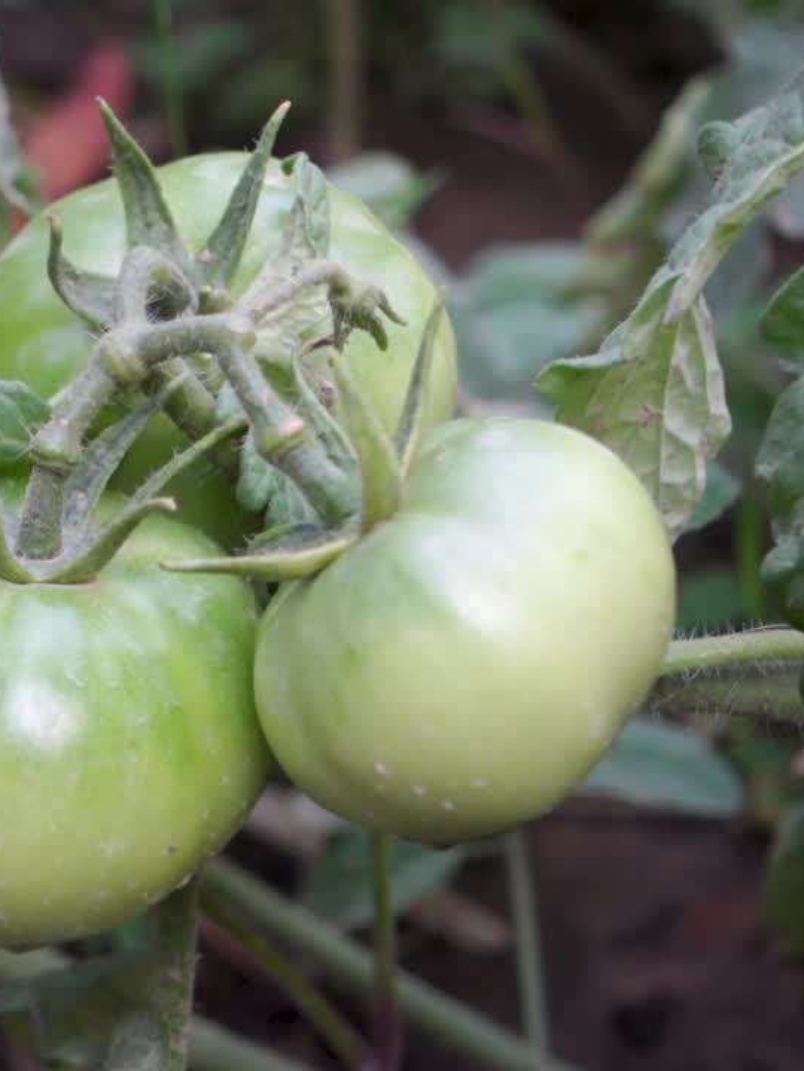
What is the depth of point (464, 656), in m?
0.427
